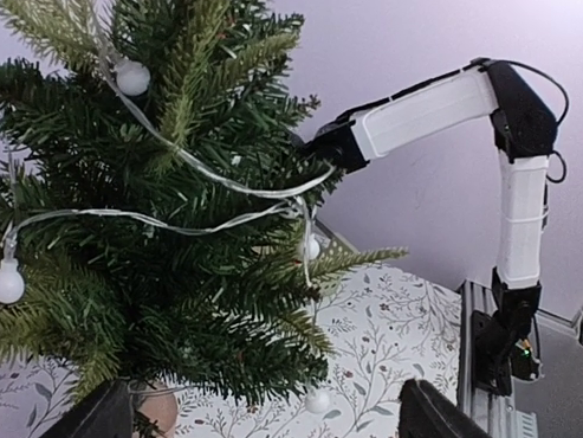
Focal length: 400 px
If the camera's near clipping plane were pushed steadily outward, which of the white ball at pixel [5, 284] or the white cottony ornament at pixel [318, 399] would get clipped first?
The white ball.
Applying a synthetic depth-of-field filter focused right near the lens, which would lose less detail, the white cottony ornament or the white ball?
The white ball.
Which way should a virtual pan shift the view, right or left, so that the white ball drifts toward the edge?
Right.
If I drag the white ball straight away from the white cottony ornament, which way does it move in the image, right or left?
Left.
